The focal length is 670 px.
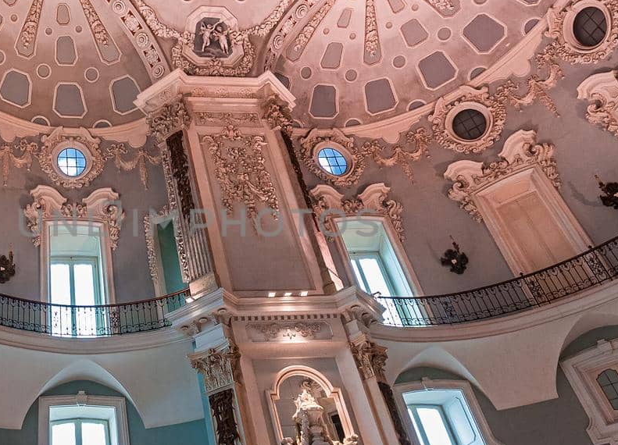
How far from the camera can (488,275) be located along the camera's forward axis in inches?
613

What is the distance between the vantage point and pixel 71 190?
14386mm

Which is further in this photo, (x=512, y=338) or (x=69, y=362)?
(x=512, y=338)

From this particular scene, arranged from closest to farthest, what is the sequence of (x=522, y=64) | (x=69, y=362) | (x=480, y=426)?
(x=69, y=362), (x=480, y=426), (x=522, y=64)

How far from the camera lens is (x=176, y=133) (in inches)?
530

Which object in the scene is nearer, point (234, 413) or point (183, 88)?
point (234, 413)

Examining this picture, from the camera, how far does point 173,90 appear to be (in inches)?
551

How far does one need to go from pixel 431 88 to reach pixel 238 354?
32.5ft

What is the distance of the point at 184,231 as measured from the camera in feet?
39.8

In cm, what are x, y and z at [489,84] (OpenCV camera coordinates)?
(421, -332, 1712)

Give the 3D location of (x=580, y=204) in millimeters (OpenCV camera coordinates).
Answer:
(5599, -391, 15439)

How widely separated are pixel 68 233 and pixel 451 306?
835 centimetres

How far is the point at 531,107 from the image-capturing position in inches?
652

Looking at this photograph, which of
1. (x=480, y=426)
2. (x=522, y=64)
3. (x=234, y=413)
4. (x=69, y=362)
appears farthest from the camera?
(x=522, y=64)

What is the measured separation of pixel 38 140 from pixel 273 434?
8.83 m

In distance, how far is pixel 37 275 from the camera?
12.8 metres

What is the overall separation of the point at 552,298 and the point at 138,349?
322 inches

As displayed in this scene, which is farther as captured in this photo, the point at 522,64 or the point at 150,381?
the point at 522,64

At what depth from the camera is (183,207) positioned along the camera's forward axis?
1241 cm

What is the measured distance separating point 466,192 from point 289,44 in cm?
539

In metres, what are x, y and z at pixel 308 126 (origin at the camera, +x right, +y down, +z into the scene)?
(-0.09, -2.41, 17.21)

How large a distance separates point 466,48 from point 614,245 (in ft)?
19.2

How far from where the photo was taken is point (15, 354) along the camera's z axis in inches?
434
